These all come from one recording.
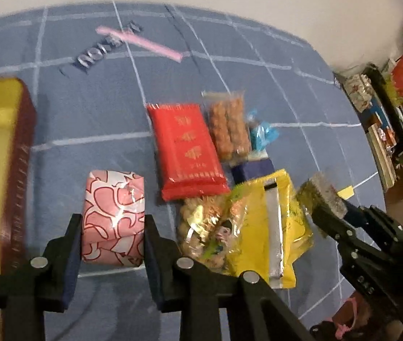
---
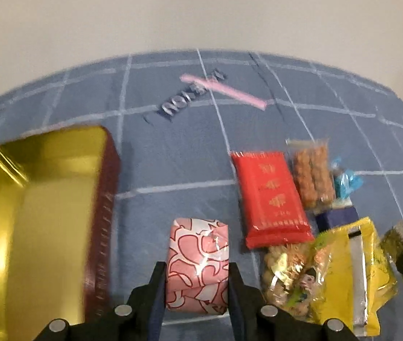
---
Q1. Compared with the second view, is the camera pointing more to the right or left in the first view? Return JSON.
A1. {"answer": "right"}

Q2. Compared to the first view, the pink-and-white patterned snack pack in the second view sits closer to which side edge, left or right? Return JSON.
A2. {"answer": "right"}

